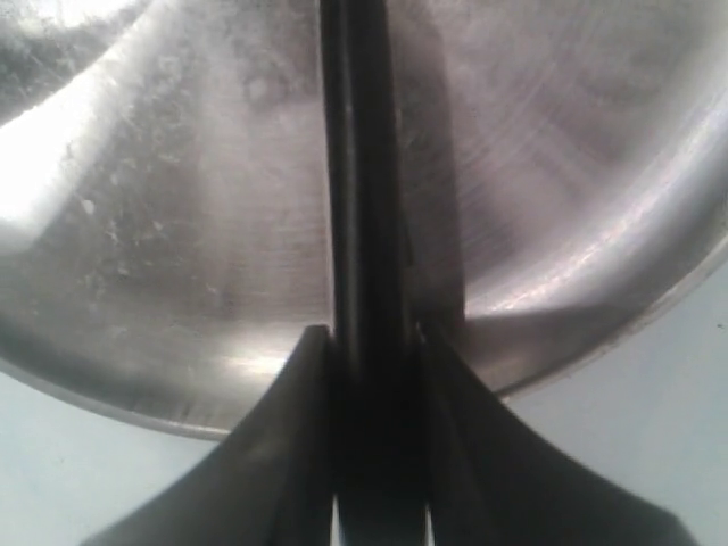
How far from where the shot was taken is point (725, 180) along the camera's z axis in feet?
0.426

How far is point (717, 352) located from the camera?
15.3 cm

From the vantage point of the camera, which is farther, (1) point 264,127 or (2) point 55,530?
(2) point 55,530

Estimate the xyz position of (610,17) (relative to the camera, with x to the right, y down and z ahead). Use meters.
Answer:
(0.055, -0.051, 0.126)

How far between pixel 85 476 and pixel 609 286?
0.155 m

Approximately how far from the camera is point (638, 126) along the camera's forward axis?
0.132 metres

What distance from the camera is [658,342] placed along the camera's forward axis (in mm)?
154

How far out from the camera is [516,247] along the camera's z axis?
13.7 cm

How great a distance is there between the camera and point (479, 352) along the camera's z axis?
138 mm

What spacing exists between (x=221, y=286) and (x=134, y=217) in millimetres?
26

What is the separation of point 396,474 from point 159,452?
8.7cm

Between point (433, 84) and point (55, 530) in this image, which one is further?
point (55, 530)

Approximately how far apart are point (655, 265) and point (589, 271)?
1.6 centimetres

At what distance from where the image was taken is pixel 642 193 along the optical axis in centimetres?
13.5

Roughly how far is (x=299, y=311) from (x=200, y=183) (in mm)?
38

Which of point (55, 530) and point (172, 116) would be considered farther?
point (55, 530)

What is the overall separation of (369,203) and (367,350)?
2.8 cm

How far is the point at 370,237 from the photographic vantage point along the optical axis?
107mm

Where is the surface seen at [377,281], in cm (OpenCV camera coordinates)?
(0.3, 0.7, 10.7)

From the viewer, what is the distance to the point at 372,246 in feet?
0.350

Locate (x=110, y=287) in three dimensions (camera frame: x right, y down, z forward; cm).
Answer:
(-6.1, 1.0, 13.8)
